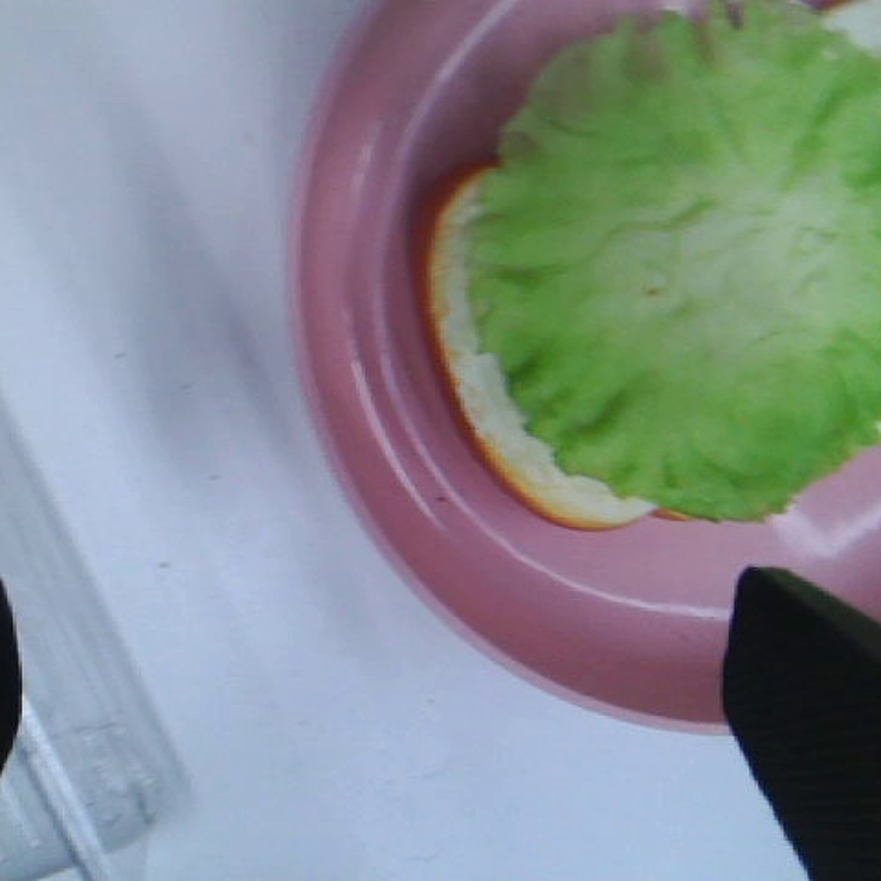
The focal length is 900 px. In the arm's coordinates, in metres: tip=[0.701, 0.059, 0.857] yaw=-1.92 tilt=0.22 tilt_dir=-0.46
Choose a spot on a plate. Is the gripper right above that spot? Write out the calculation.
Plate: pixel (610, 619)
Where the gripper would land: (353, 467)
Gap right in the picture ≈ 0.069 m
Gap up in the picture ≈ -0.041 m
Picture right, in the arm's axes = (cos(yaw), sin(yaw)) = (cos(-1.92), sin(-1.92)) = (-0.342, -0.940)
Picture up, in the arm's axes = (-sin(yaw), cos(yaw)) = (0.940, -0.342)
Move = gap right × picture right + gap up × picture up = 0.069 × (-0.342, -0.940) + (-0.041) × (0.940, -0.342) = (-0.062, -0.051) m
New position = tip + move = (0.701, 0.059) + (-0.062, -0.051) = (0.639, 0.008) m
Distance to move = √((-0.062)² + (-0.051)²) = 0.080 m
Lined up (within 0.02 m)? 0.080 ≥ 0.02, so no
